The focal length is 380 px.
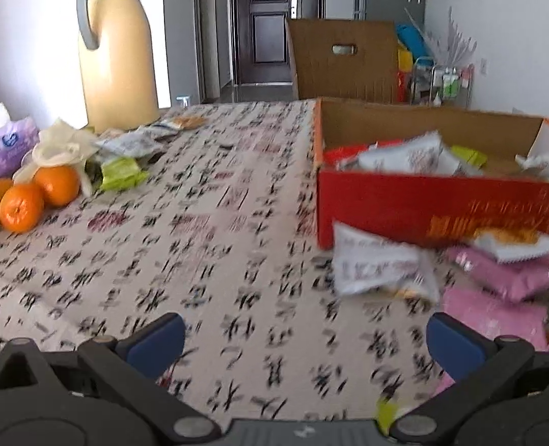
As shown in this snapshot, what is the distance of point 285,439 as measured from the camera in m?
0.056

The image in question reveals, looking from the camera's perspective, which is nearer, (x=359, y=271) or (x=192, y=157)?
(x=359, y=271)

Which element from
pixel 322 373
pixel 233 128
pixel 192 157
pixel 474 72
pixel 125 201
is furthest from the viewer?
pixel 474 72

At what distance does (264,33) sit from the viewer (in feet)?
14.231

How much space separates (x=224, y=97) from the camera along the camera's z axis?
392.1 cm

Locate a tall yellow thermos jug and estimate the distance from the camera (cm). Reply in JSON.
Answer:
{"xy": [118, 45], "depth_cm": 54.8}

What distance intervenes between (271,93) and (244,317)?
3959 mm

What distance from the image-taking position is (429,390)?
0.181 meters

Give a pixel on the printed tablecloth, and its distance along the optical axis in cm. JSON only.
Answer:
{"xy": [222, 239], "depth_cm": 32.0}

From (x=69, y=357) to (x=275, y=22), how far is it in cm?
489.4

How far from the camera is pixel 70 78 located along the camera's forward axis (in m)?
2.597

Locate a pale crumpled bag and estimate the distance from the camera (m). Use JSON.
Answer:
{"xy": [59, 139], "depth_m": 0.415}

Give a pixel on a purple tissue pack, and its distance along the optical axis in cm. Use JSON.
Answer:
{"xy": [1, 147], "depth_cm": 37.7}

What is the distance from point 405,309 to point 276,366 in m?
0.095

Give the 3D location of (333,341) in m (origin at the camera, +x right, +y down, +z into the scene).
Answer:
(0.034, 0.071, 0.219)

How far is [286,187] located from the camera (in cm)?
39.9

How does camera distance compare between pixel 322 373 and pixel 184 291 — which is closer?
pixel 322 373

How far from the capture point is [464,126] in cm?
44.3

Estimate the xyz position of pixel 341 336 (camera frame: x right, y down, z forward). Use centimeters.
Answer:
(4.0, 6.9, 22.2)

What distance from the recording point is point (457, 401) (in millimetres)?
63

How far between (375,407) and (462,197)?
16.6cm
